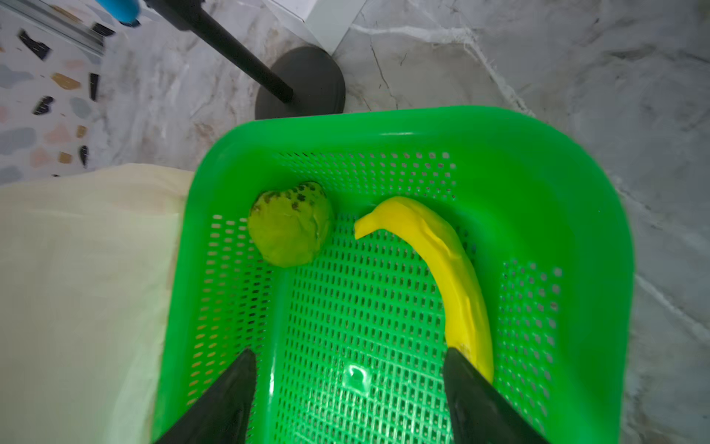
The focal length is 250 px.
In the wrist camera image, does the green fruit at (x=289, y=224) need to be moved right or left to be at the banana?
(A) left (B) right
B

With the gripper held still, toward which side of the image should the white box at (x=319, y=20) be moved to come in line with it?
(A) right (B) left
A

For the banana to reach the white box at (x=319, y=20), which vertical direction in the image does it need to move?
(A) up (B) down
A

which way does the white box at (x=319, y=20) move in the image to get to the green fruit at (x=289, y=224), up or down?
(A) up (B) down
B

